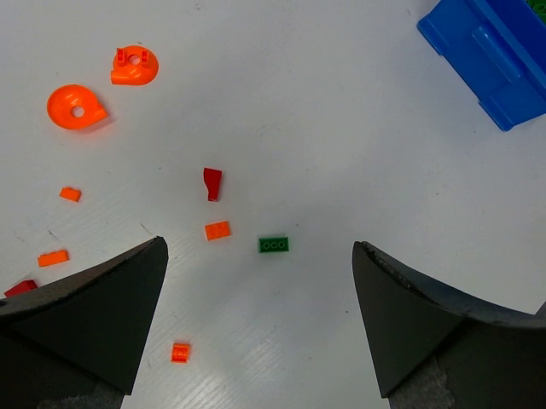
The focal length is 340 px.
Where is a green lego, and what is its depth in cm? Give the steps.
Pixel: (268, 244)
Endpoints: (258, 245), (287, 244)
Size in pixels = √((287 − 258)² + (245 − 244)²) = 29 px
Physical size ≈ 3.1 cm
Depth = focal length × physical size ÷ size in pixels = 340 × 3.1 ÷ 29 = 36.3 cm
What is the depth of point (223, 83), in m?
0.382
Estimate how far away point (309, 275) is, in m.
0.367
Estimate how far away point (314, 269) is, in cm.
36.9
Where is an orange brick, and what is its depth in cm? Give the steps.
Pixel: (217, 230)
Endpoints: (205, 233), (229, 227)
Size in pixels = √((229 − 205)² + (233 − 227)²) = 25 px
Physical size ≈ 2.6 cm
Depth = focal length × physical size ÷ size in pixels = 340 × 2.6 ÷ 25 = 35.4 cm
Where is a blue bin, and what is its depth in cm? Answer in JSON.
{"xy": [491, 40], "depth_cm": 37.6}
